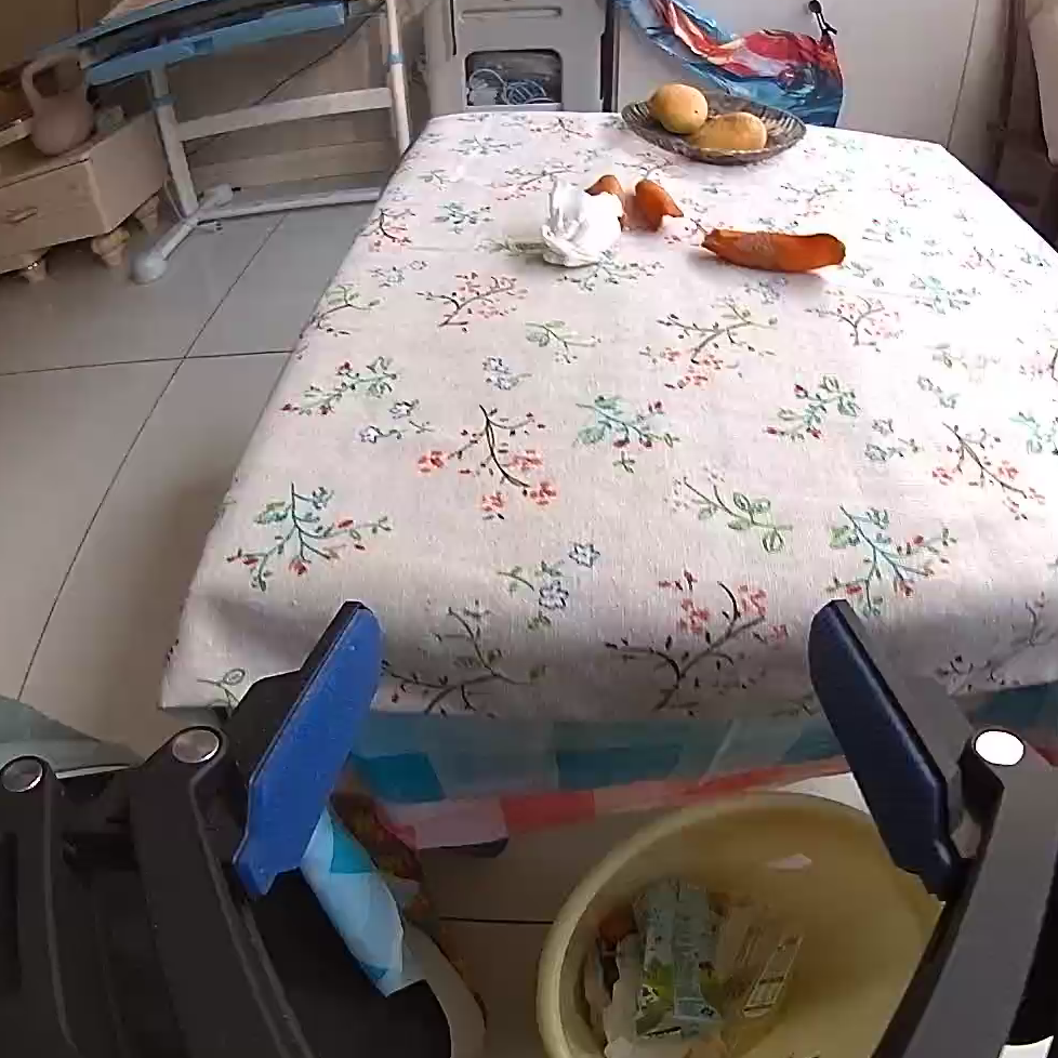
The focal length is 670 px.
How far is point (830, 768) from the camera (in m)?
0.321
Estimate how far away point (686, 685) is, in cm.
20.0
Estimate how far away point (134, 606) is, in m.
0.648
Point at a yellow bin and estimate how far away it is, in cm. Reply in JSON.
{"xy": [808, 858], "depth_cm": 33.9}
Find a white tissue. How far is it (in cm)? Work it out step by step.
Position in the image: (580, 233)
Edge pixels: (548, 219), (618, 236)
Apparent size = √((618 − 548)² + (236 − 219)²) = 72 px
Physical size ≈ 4.0 cm
Depth = focal length × physical size / apparent size = 670 × 4.0 / 72 = 37.2 cm
